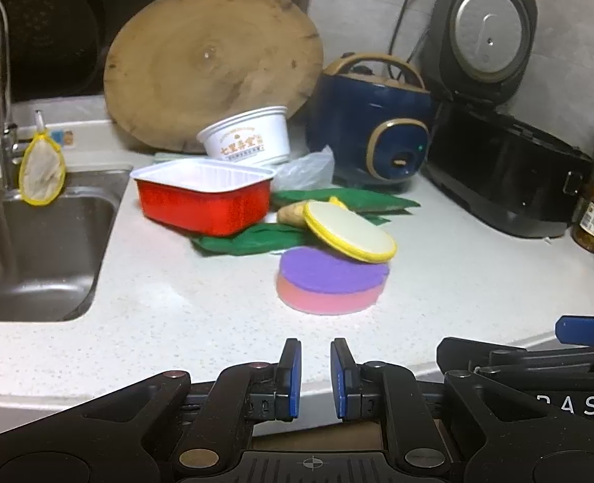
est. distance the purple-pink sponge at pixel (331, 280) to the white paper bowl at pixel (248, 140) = 25.7 centimetres.
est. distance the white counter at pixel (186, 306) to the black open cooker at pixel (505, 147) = 52.0 centimetres.
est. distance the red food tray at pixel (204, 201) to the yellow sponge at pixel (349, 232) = 15.4 centimetres.
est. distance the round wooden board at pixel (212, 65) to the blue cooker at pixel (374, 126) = 30.9 centimetres.
